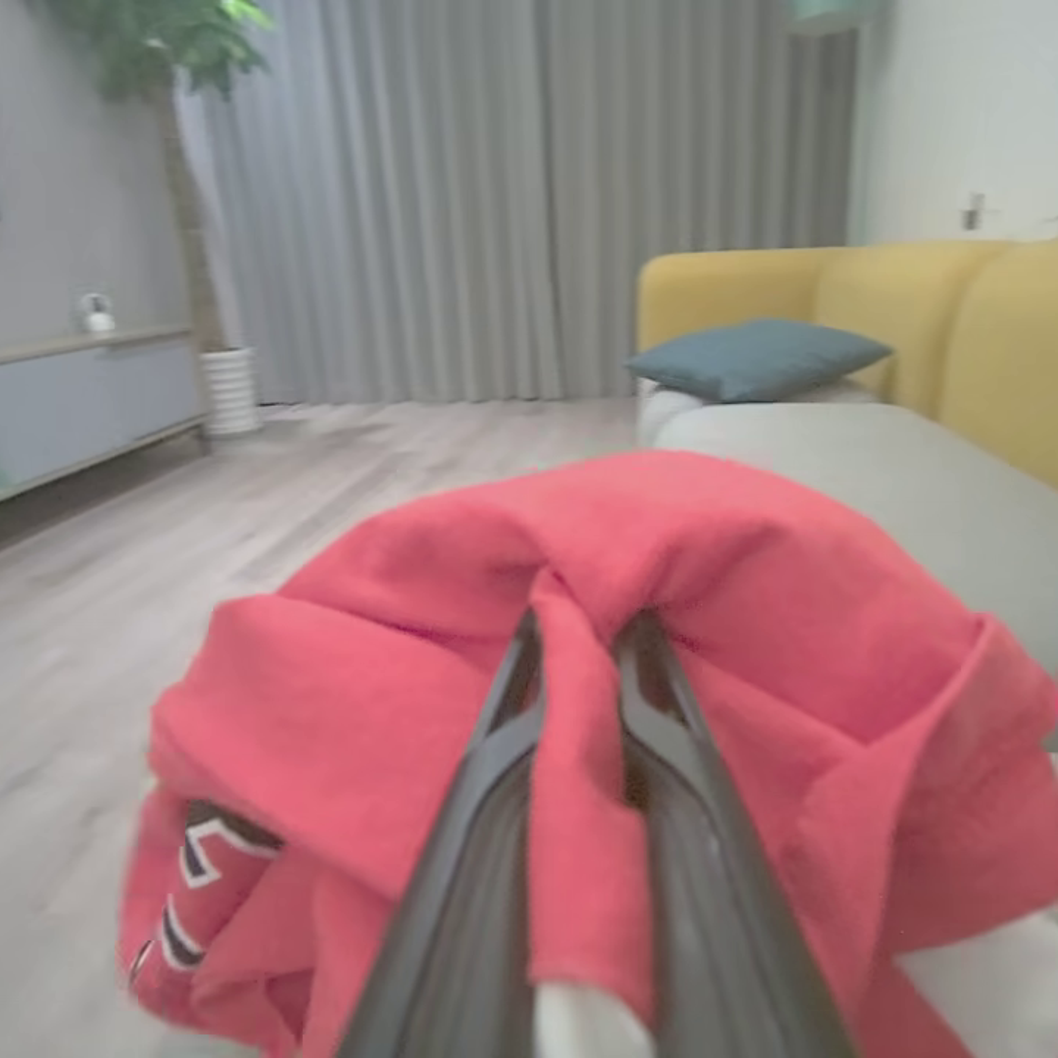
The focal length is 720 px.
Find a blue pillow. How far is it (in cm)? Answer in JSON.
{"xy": [757, 362], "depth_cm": 163.5}
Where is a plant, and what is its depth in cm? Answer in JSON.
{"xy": [156, 41], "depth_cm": 259.4}
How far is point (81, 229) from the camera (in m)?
2.590
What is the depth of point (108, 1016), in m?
0.688
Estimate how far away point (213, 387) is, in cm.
299.6
